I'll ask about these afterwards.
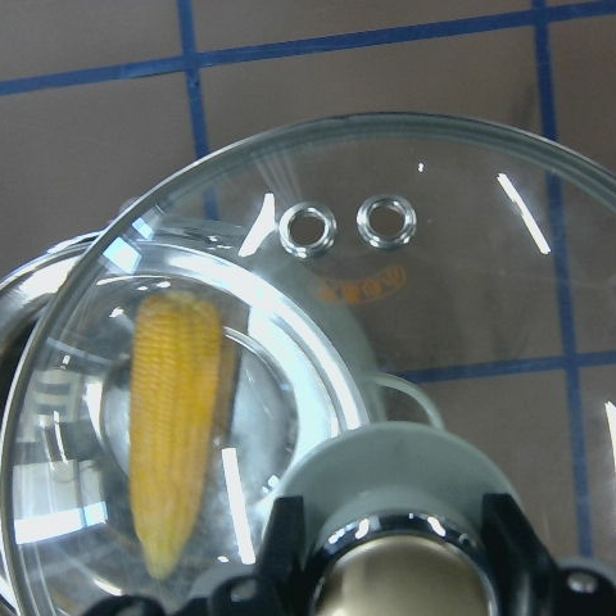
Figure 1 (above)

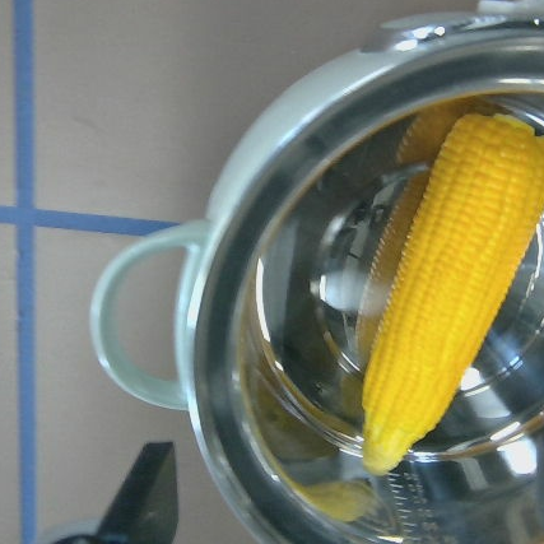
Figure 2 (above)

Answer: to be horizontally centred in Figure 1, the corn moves right.
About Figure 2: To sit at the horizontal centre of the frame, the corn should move left.
